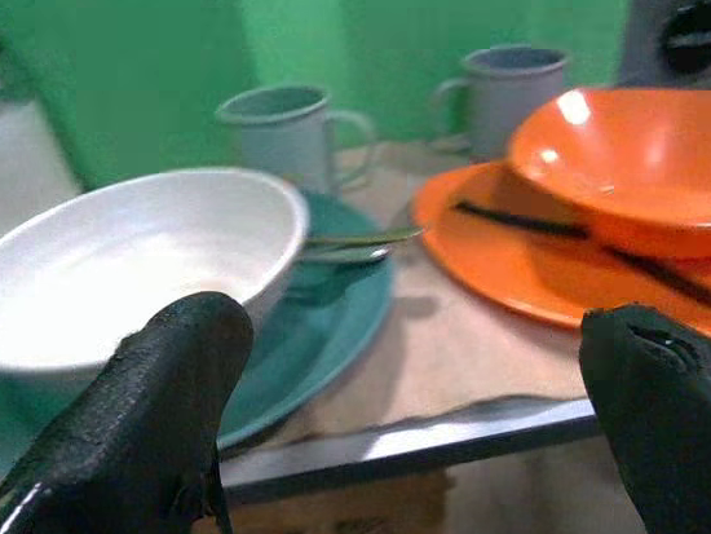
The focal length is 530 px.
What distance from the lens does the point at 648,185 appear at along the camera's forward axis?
13.94 inches

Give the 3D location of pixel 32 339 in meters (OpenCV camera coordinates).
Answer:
(-0.151, 0.034, 0.248)

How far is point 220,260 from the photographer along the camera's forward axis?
11.77 inches

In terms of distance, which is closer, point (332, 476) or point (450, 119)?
point (332, 476)

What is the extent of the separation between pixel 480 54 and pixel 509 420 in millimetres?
327

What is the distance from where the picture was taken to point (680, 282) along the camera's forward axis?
0.274 meters

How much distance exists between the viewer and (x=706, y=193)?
333 mm

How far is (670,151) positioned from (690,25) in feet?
1.544

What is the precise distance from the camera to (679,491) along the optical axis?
68mm

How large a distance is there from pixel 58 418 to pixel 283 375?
190mm

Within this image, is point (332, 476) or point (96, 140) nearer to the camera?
point (332, 476)

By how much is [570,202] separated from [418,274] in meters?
0.098

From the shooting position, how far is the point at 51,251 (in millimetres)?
279

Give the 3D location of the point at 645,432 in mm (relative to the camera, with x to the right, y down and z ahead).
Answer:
(43, 25, 76)

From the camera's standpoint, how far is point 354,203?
408 mm

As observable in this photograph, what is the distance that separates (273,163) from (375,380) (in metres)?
0.191

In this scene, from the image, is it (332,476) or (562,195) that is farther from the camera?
(562,195)

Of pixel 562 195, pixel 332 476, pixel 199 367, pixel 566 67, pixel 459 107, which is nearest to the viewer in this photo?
pixel 199 367

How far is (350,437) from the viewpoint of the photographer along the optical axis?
22.8 cm

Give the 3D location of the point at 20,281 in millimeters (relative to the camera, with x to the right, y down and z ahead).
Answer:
(-166, 7, 263)

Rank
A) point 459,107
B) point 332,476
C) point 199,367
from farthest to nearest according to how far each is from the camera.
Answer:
point 459,107 → point 332,476 → point 199,367

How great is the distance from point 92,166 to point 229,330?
45.9 centimetres

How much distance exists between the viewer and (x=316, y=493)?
0.223 metres
